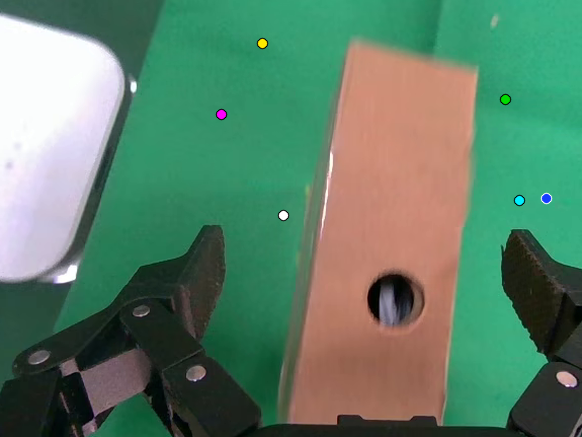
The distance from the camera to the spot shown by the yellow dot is 0.394 meters.
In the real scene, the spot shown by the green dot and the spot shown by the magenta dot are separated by 0.250 meters, point to point.
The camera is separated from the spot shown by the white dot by 0.369 meters.
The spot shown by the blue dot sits 0.357 meters from the camera.
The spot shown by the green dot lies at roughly 0.373 meters from the camera.
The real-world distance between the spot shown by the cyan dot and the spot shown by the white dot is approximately 0.202 meters.
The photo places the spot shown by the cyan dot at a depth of 0.359 meters.
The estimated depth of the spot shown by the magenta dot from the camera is 0.386 meters.
